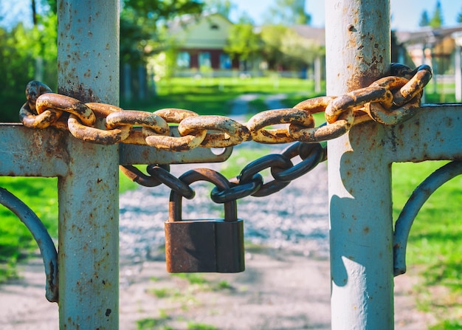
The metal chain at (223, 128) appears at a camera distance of 81.0 cm.
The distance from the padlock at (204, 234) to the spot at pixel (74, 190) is 13.1 cm.
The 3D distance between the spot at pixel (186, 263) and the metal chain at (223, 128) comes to 14.1 cm.
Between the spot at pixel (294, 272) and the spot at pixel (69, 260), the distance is 48.0 cm.
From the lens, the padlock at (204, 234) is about 86.1 cm away.
